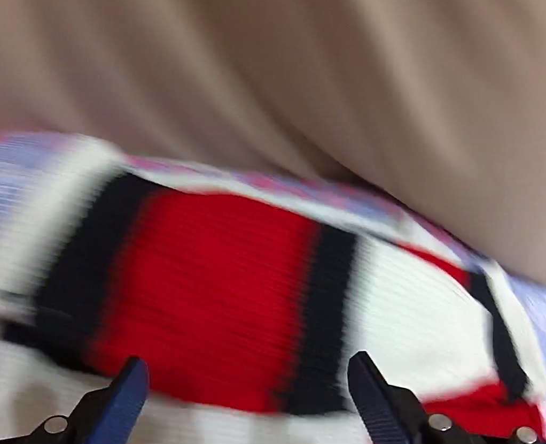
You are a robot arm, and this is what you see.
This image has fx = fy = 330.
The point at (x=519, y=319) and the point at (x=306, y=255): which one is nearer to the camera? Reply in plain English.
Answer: The point at (x=306, y=255) is the nearer one.
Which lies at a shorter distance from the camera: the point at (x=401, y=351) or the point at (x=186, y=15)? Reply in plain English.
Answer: Closer: the point at (x=401, y=351)
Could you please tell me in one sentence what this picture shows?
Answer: The picture shows a knitted item with red, black and white stripes lying on a patterned cloth, with the tips of a gripper at the bottom edge.
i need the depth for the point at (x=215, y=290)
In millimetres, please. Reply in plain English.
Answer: Its depth is about 192 mm.
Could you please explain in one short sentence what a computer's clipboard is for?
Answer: It temporarily holds copied or cut content so that it can be pasted elsewhere.
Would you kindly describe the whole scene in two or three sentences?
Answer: A knitted piece with wide red, black and white stripes lies across the middle of the view, on top of a cloth with a purple and pink pattern. Behind it is a plain beige fabric with soft folds. Dark gripper parts with round metal screws are visible along the bottom edge.
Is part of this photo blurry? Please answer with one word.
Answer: Yes
